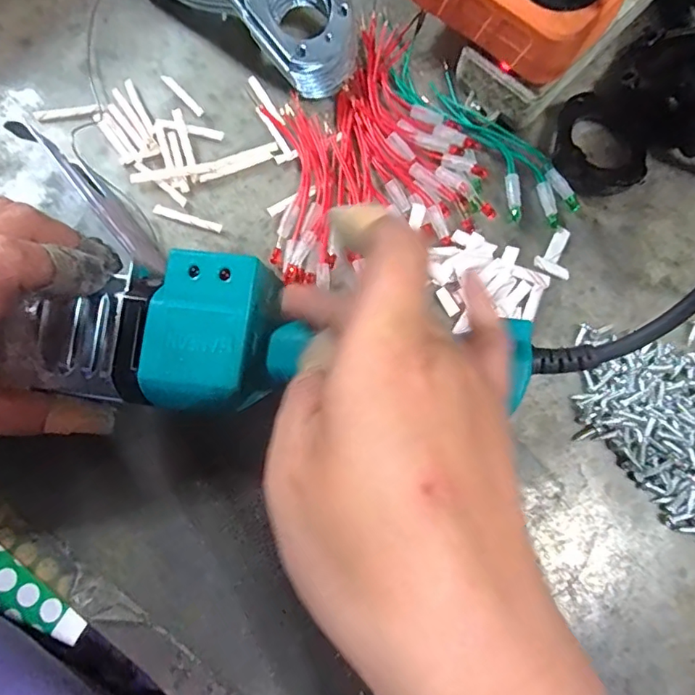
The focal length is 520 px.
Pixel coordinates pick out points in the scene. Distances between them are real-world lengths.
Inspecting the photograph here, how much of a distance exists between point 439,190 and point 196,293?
0.143 metres

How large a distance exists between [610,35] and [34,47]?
0.335 meters

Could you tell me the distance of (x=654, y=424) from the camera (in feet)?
0.839

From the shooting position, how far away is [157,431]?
26.5 cm

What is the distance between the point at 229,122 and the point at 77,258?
13.1cm

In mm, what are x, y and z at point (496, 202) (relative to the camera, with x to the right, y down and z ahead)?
(82, -80, 287)

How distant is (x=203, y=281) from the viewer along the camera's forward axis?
0.726 feet

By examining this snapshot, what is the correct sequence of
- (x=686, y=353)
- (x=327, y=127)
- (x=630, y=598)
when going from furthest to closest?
(x=327, y=127) > (x=686, y=353) > (x=630, y=598)

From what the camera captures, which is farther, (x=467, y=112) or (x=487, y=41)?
(x=467, y=112)

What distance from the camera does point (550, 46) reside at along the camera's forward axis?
242 mm

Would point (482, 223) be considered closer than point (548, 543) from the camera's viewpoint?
No

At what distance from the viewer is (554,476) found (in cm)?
25.8

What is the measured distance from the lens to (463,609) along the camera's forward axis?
0.121m

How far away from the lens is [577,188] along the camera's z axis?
28.7cm

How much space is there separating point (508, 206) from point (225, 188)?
158 millimetres

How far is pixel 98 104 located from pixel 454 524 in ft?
1.003

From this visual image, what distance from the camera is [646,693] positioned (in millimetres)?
235

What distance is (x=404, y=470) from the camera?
0.125 metres

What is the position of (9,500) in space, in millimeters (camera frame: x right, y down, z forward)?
(-168, 76, 259)

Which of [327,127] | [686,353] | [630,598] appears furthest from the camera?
[327,127]

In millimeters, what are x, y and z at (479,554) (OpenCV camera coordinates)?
(32, 50, 127)

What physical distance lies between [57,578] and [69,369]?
10.0cm

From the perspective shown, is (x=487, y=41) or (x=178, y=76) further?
(x=178, y=76)
